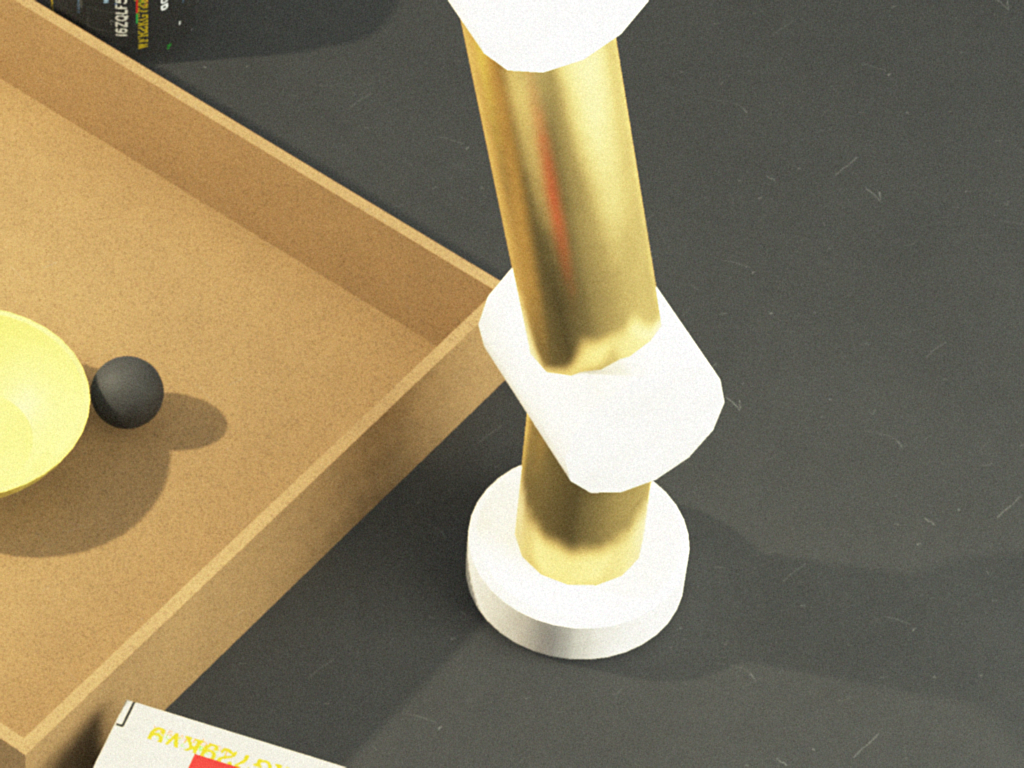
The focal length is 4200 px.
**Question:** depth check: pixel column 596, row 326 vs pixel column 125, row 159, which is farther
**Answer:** pixel column 125, row 159

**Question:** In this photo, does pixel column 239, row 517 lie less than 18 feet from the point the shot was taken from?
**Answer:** yes

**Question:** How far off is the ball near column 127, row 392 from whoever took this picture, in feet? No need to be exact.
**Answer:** 7

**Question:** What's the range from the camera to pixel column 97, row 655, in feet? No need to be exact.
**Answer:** 7

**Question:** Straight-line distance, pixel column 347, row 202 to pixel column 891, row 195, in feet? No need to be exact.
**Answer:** 1

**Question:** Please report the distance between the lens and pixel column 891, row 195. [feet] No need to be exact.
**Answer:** 8

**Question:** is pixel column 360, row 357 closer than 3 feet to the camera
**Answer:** no

